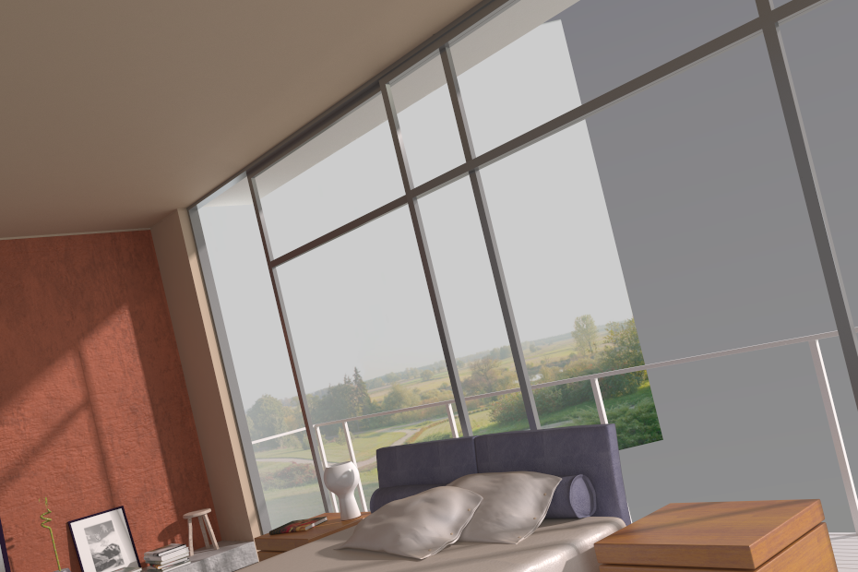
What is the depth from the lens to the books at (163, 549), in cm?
660.8
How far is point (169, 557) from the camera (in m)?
6.589
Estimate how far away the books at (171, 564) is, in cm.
658.4
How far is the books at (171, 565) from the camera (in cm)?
660.5
